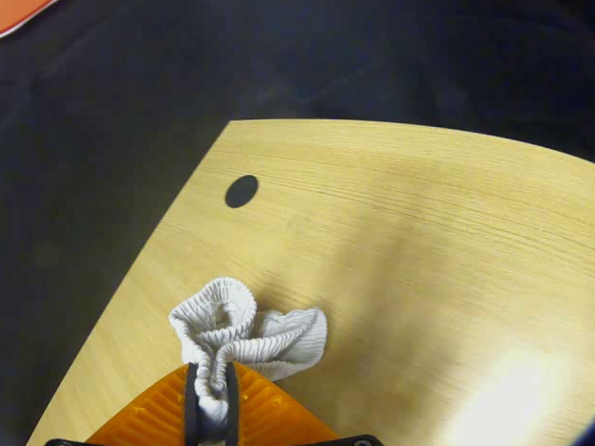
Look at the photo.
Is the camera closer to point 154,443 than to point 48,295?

Yes

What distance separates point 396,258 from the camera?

245 mm

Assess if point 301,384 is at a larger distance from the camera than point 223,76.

No

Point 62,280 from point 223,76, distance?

464 mm

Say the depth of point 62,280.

337 mm

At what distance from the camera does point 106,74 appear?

296 mm

